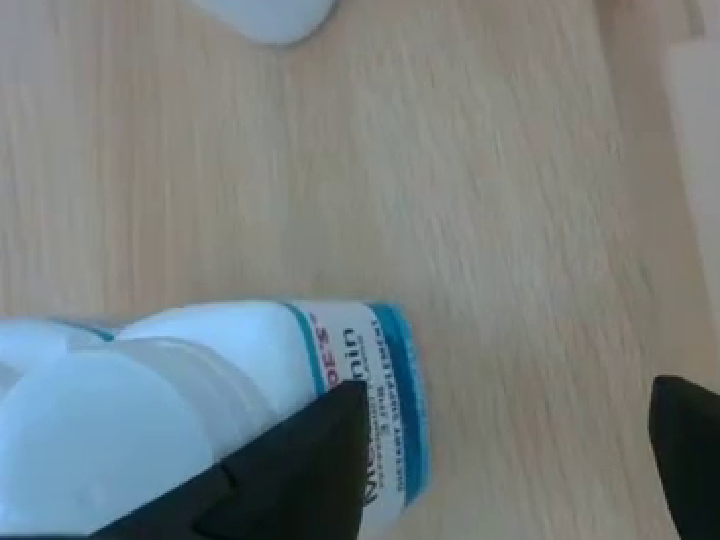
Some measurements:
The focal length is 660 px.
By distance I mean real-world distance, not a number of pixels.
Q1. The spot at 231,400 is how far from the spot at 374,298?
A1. 7.1cm

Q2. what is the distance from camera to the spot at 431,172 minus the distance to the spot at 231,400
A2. 6.3cm

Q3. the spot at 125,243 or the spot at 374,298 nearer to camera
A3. the spot at 374,298

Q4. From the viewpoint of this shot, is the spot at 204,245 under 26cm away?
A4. yes

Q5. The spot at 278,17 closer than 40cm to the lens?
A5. yes

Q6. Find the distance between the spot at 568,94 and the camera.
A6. 14.7cm

